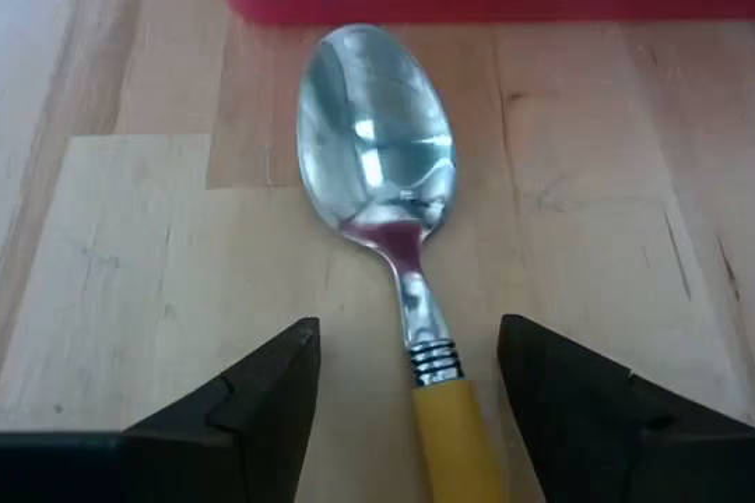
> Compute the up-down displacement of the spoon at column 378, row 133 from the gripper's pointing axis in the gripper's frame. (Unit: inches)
You need 1.8 inches up.
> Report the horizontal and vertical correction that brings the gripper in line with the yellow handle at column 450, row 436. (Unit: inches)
Shift it 0.3 inches right and 0.4 inches down.
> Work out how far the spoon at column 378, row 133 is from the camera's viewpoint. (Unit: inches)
Maybe 4.5 inches.
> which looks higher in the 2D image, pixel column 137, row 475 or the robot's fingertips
In the 2D image, the robot's fingertips appear higher than pixel column 137, row 475.
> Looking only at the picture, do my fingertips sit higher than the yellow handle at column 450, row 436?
Yes.
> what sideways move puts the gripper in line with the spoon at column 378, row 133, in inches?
About 0.3 inches left, I think.
